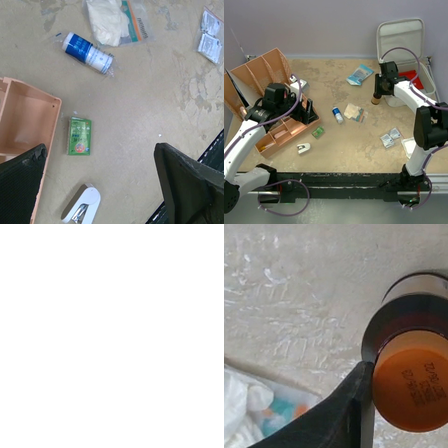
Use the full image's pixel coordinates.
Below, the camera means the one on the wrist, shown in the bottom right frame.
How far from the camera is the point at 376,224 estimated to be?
8.49 inches

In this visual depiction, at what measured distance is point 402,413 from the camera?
13.1 centimetres

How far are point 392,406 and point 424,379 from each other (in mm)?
13

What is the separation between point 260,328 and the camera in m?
0.246

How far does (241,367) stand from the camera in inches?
10.05

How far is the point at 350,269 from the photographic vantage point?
0.225 meters

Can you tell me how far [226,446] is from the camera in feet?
0.858

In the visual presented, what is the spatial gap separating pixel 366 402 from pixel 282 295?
0.128 metres

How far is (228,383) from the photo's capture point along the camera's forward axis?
251 mm

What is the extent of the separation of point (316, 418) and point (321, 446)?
18 millimetres

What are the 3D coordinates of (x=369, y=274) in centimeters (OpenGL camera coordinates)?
(1.7, 3.1, -22.3)

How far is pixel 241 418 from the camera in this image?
10.05 inches

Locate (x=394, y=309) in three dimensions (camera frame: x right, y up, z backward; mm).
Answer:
(21, 9, -153)

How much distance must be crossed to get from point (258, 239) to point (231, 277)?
25 mm

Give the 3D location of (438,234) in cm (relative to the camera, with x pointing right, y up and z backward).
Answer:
(5.0, 5.0, -20.9)

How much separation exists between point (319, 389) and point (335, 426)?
157 millimetres

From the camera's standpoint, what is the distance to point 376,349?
14.7cm
